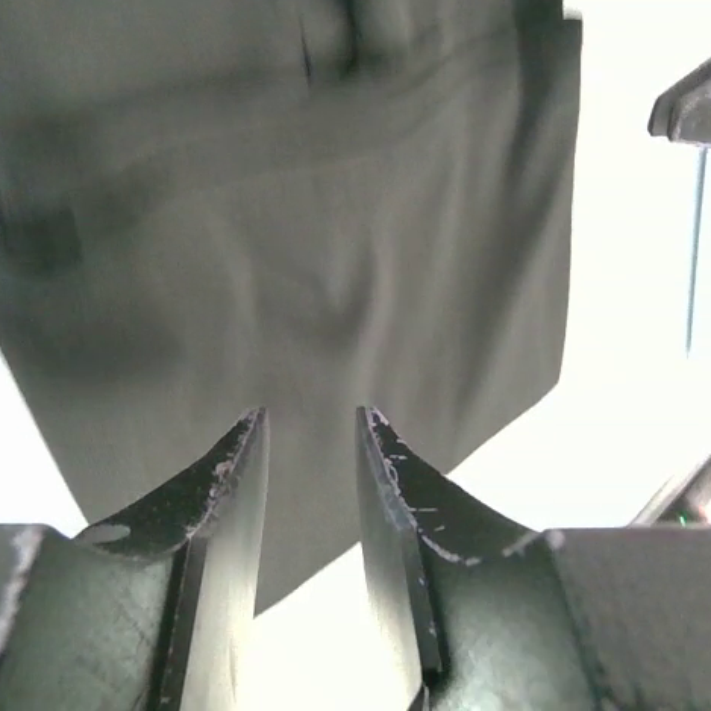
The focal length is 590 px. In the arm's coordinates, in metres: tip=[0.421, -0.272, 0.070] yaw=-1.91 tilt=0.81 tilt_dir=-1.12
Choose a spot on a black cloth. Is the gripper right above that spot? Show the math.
Black cloth: pixel (285, 196)
Where the gripper would land: (200, 357)
Gap right in the picture ≈ 0.035 m
Gap up in the picture ≈ 0.049 m
Picture right, in the arm's axes = (cos(yaw), sin(yaw)) = (cos(-1.91), sin(-1.91)) = (-0.333, -0.943)
Picture up, in the arm's axes = (-sin(yaw), cos(yaw)) = (0.943, -0.333)
Move = gap right × picture right + gap up × picture up = 0.035 × (-0.333, -0.943) + 0.049 × (0.943, -0.333) = (0.035, -0.049) m
Target = tip + move = (0.421, -0.272) + (0.035, -0.049) = (0.456, -0.321) m
Distance to move = √(0.035² + (-0.049)²) = 0.060 m
Lined up (within 0.02 m)? 0.060 ≥ 0.02, so no
